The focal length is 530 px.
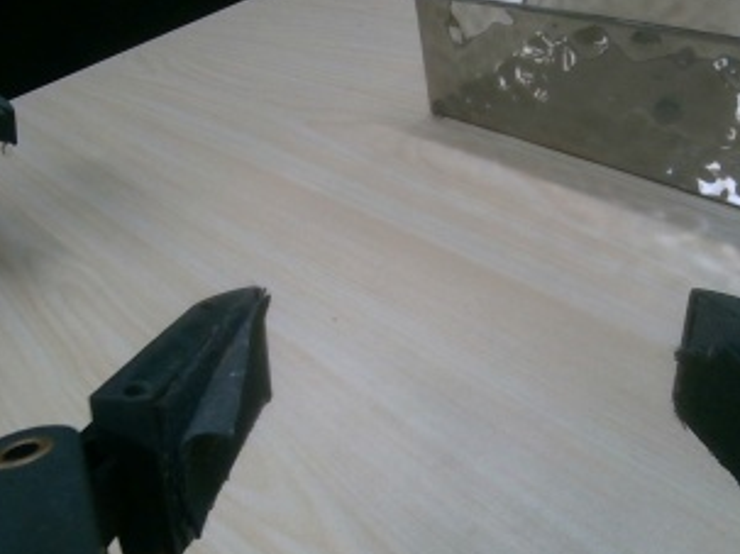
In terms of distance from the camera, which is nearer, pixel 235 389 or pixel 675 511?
pixel 235 389

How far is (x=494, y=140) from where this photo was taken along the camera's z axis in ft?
1.017

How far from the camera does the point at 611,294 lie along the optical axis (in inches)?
8.29

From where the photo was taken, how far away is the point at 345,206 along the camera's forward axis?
11.40 inches

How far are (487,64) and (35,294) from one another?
26.3cm

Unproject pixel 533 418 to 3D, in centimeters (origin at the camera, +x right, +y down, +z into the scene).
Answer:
(5.7, 4.9, 17.9)

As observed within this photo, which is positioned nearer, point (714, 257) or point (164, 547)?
point (164, 547)

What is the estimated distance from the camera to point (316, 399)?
0.668ft

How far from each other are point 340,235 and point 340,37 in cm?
27.7

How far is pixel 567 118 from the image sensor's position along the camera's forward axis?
0.868 ft

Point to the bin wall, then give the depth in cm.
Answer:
[660,108], 22.4 cm

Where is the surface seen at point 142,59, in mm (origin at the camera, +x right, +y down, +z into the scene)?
(-210, -203, 516)

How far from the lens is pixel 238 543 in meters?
0.171

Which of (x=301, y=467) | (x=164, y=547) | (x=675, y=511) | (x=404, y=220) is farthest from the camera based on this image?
(x=404, y=220)

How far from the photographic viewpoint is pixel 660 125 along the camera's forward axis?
0.751ft

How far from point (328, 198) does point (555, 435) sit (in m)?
0.179

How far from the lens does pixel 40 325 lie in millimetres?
267

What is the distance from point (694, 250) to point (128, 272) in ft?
0.894
